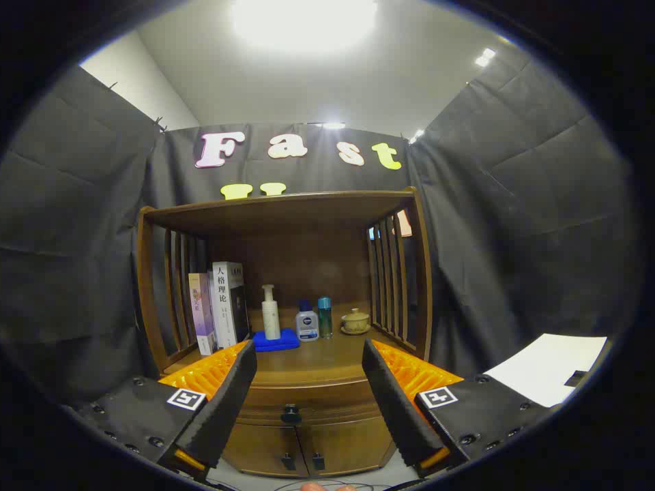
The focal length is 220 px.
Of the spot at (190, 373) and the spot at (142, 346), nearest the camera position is the spot at (190, 373).
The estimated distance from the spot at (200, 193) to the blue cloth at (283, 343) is 95.2 cm.
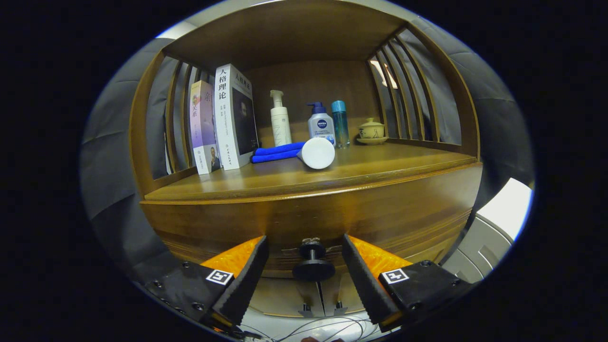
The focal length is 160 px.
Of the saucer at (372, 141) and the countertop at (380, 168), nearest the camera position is the countertop.
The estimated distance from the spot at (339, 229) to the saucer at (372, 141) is 31.9 cm.
